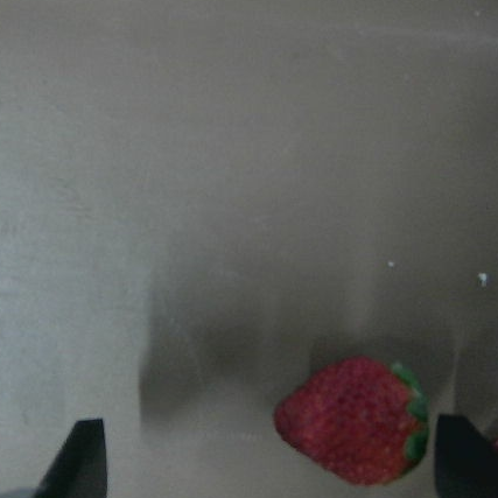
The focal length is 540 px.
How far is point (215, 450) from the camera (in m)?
0.16
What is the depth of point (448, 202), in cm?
15.1
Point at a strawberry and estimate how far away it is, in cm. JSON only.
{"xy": [356, 418], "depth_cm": 14.1}
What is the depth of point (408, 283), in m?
0.15
